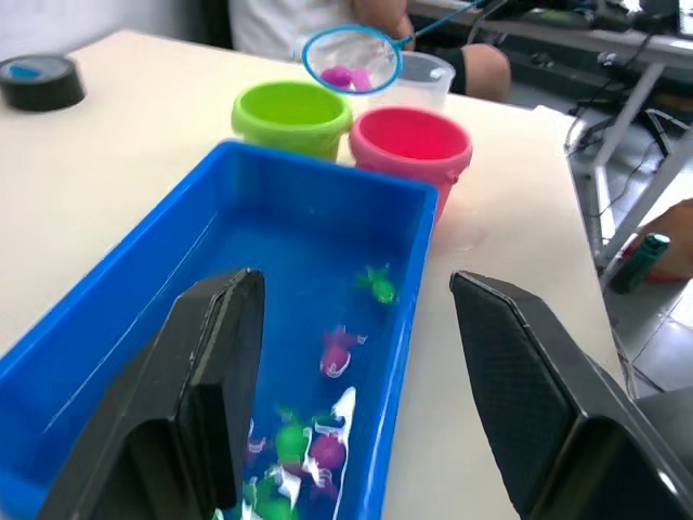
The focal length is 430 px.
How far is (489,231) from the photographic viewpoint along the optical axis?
17.71 inches

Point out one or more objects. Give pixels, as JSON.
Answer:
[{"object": "clear cup", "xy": [429, 75]}]

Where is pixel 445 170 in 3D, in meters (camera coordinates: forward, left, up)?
(0.361, -0.084, 0.075)

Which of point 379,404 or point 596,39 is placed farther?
point 596,39

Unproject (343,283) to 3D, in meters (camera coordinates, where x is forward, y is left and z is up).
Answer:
(0.348, 0.002, -0.020)

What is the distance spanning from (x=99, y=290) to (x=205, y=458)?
225 mm

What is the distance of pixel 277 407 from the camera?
0.858 ft

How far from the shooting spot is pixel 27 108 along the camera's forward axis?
55.7 centimetres

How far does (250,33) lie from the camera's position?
0.982 m

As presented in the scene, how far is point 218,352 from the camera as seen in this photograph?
0.062 meters

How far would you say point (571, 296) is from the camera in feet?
1.286

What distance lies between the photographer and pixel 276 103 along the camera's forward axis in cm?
45.4

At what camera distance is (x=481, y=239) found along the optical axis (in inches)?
17.21

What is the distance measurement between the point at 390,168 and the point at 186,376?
0.323m

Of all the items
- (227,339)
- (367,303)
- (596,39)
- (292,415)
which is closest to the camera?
(227,339)

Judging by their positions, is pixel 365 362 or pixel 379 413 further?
pixel 365 362

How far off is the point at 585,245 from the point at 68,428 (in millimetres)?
476

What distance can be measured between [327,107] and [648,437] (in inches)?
17.24
